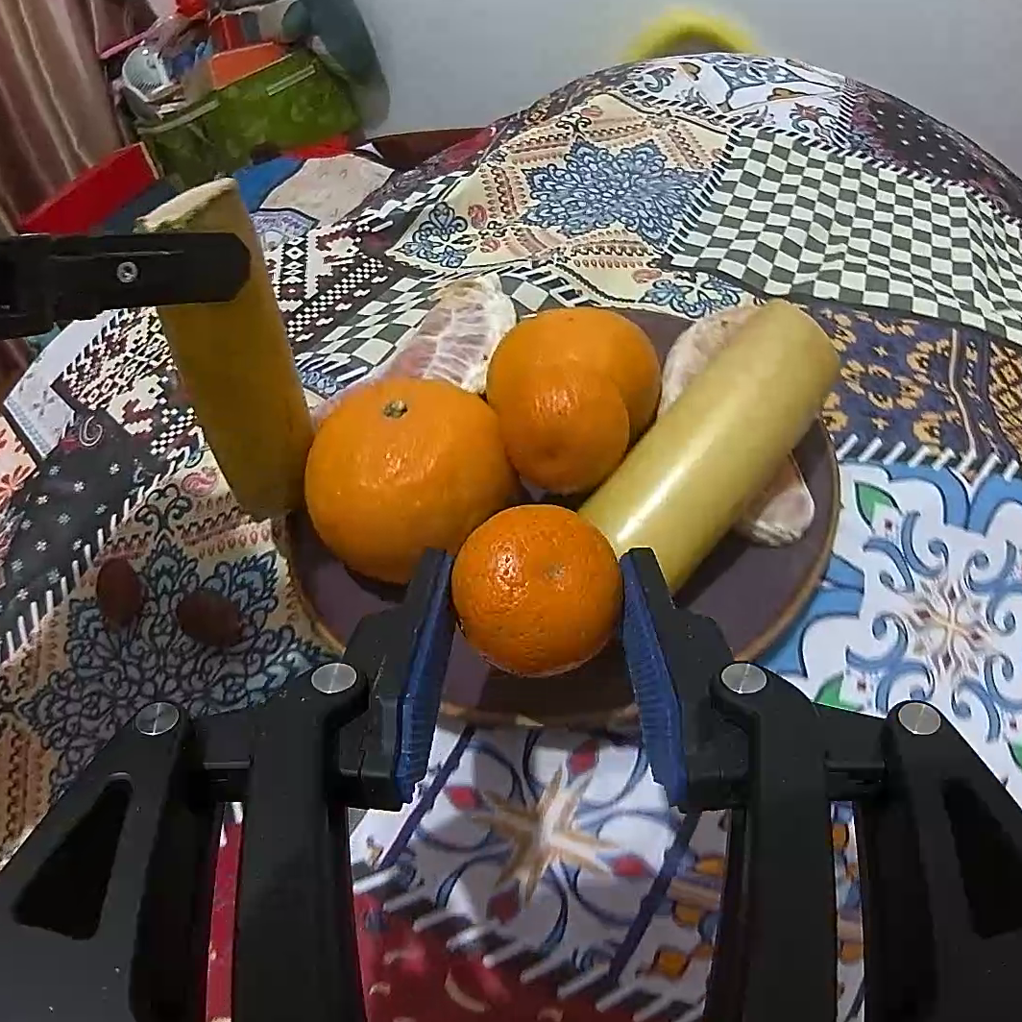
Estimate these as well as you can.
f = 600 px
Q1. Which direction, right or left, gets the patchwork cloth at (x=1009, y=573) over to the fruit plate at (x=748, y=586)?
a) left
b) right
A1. a)

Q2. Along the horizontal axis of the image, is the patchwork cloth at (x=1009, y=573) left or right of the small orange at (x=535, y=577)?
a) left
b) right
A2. b)

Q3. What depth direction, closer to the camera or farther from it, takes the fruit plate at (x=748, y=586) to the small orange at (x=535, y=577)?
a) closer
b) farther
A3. a)

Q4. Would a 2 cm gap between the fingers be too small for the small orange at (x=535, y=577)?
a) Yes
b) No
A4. a)

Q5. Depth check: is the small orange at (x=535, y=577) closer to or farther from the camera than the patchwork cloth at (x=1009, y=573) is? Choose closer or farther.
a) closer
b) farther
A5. a)

